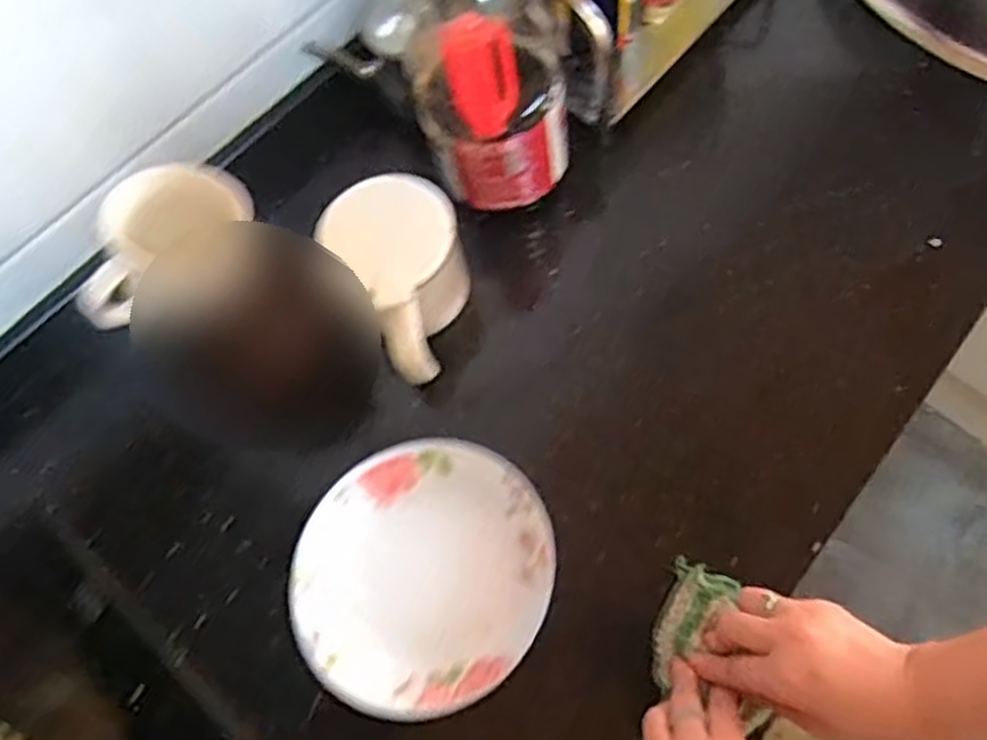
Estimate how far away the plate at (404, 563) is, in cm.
58.6
